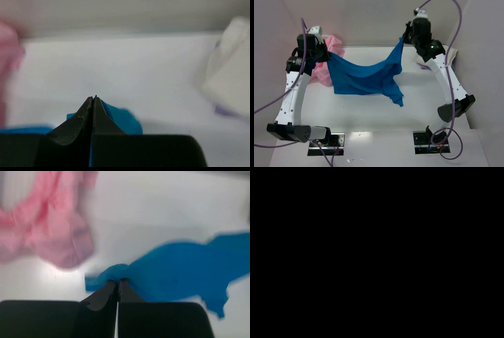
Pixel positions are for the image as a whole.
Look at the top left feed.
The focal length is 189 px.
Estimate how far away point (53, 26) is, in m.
0.67
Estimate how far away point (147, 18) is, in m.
0.58
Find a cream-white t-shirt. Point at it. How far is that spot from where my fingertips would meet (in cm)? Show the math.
Where the fingertips would meet: pixel (93, 101), depth ≈ 14.9 cm
Cream-white t-shirt: pixel (231, 69), depth ≈ 42.6 cm
Forward = object depth - fingertip depth = 42.6 - 14.9 = 27.7 cm
Right of the fingertips ≈ 30.4 cm
Down from the fingertips ≈ -3.7 cm
Total distance = √(forward² + right² + down²) = √(27.7² + 30.4² + (-3.7)²) = 41.3 cm
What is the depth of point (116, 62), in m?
0.58
